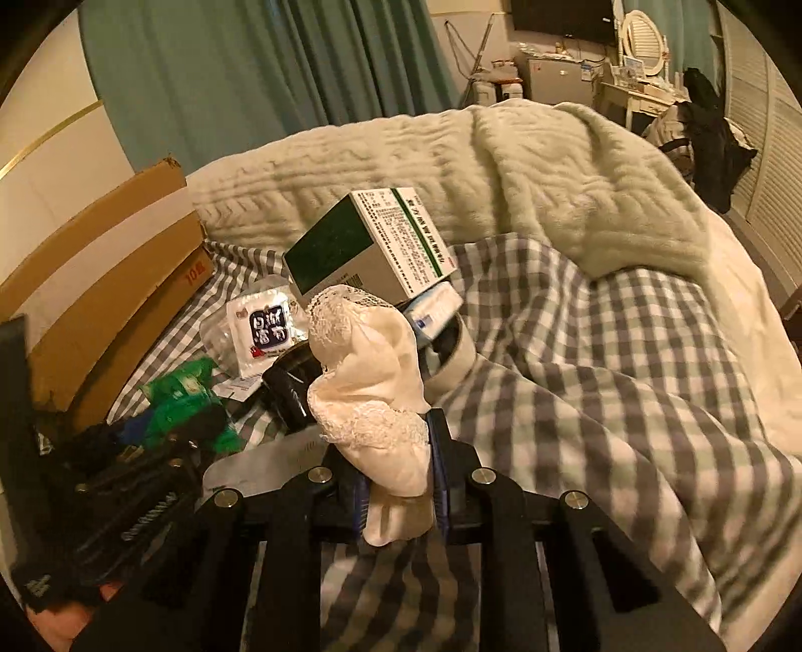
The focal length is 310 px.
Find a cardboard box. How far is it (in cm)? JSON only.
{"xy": [380, 243], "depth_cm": 17.0}
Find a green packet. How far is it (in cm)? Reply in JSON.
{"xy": [182, 392], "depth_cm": 14.5}
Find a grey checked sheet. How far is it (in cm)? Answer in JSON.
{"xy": [611, 388], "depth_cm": 12.6}
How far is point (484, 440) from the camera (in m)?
0.124
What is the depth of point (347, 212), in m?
0.171
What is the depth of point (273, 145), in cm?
29.9
